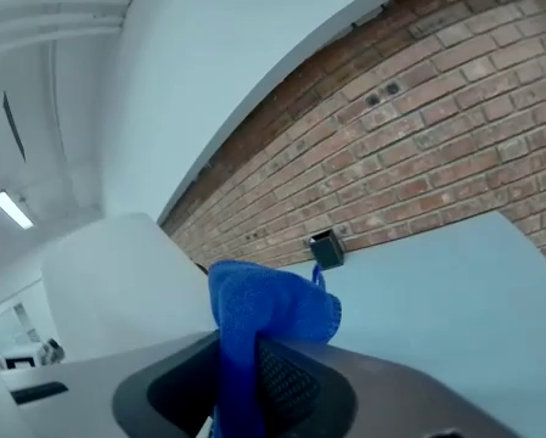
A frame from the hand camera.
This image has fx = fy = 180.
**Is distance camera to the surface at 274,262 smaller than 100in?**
yes

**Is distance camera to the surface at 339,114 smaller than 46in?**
yes

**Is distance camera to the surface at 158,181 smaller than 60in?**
yes

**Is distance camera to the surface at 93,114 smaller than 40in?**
no

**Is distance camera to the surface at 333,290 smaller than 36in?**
yes

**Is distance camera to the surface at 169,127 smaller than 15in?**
no

